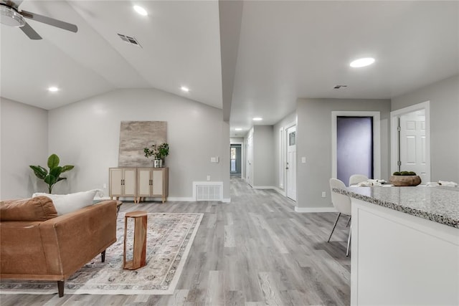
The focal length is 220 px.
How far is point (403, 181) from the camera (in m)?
1.693
